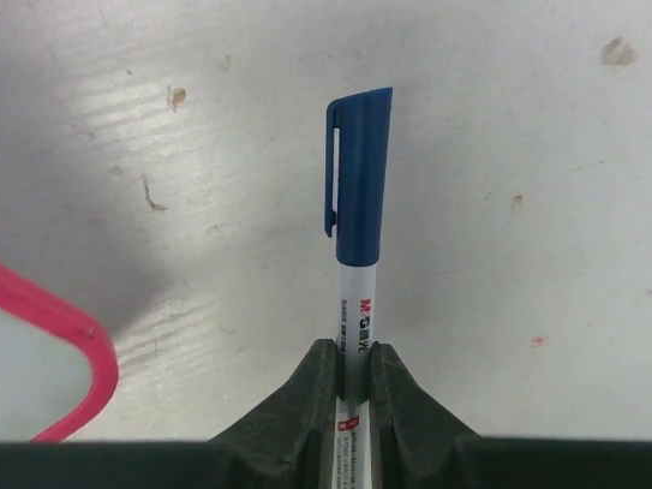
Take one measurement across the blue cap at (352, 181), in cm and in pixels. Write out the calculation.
Actual size ≈ 3.9 cm
Edge pixels: (346, 264), (360, 94)
Apparent size = √((360 - 346)² + (264 - 94)²) = 171 px
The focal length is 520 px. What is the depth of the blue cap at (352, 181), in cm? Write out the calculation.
Distance from the camera = focal length × actual size / apparent size = 520 × 3.9 / 171 = 11.9 cm
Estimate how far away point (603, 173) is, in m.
0.172
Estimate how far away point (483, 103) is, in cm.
15.6
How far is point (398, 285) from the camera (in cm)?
17.0
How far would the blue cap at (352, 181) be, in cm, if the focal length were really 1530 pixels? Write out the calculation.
Distance from the camera = focal length × actual size / apparent size = 1530 × 3.9 / 171 = 34.9 cm
